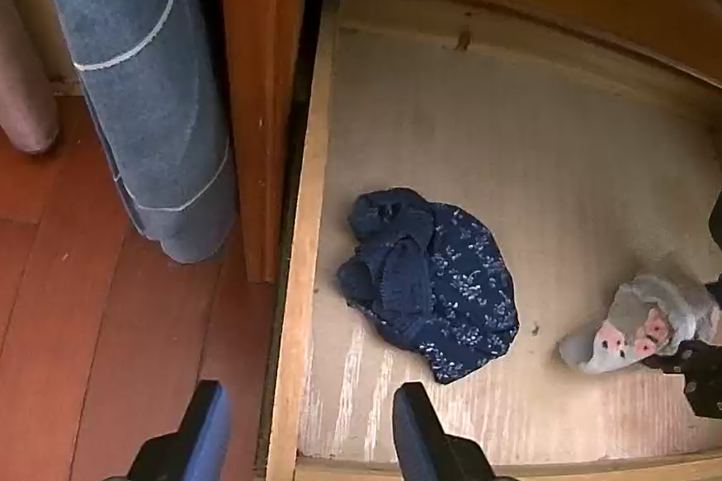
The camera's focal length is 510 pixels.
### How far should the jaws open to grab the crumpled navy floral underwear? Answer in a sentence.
The physical width of the crumpled navy floral underwear comes out to 11.0cm.

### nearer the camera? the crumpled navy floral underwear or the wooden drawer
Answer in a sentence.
Measured from the camera, the closer of the crumpled navy floral underwear and the wooden drawer is the wooden drawer.

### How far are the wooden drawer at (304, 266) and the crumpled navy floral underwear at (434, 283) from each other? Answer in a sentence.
Taking depth into account, the wooden drawer and the crumpled navy floral underwear are 7.6cm apart.

